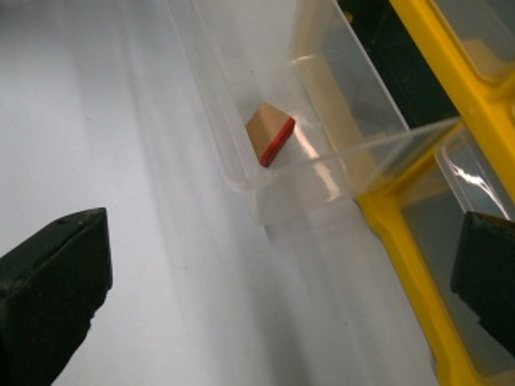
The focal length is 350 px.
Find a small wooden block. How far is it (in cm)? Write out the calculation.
Location: (271, 124)
Edges: (249, 122), (283, 145)
Span in the image = √((283 − 249)² + (145 − 122)²) = 41 px
Real span ≈ 2.5 cm
Depth = focal length × real span / span in the image = 350 × 2.5 / 41 = 21.3 cm
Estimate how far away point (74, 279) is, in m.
0.071
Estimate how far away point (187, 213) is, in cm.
23.4
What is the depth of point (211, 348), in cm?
20.4
